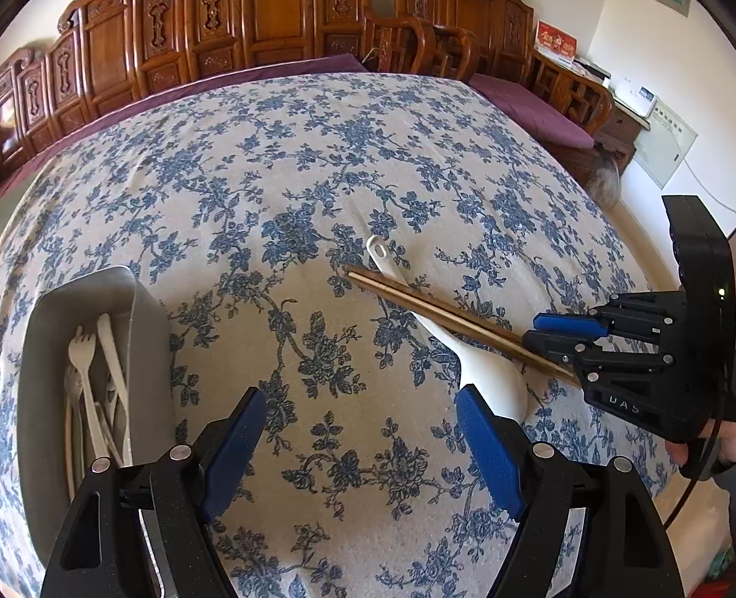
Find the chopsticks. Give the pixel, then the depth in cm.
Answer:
(432, 310), 20.9 cm

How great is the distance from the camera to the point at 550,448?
0.227ft

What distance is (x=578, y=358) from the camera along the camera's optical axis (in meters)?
0.153

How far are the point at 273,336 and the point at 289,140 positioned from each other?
0.256 m

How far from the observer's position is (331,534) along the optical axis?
0.133 meters

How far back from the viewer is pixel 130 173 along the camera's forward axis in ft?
0.941

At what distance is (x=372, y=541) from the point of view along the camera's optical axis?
0.436 ft

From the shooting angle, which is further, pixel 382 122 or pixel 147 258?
pixel 382 122

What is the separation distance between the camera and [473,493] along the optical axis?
0.152 metres

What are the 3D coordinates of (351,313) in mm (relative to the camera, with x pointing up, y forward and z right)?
(-10, 210, -11)

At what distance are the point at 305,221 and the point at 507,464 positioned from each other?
0.771 feet

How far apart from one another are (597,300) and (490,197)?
0.523 feet

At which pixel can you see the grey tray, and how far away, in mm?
(150, 330), 153 mm

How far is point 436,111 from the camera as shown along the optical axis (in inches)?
16.55

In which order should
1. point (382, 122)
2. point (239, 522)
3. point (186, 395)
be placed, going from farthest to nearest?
point (382, 122) > point (186, 395) > point (239, 522)

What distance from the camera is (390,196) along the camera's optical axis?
28.0 centimetres

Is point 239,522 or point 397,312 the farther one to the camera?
point 397,312

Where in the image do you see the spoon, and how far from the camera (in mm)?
(482,375), 176 mm

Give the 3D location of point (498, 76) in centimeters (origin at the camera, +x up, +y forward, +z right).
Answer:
(104.9, 104.6, 61.4)

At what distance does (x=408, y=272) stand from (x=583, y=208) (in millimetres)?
304
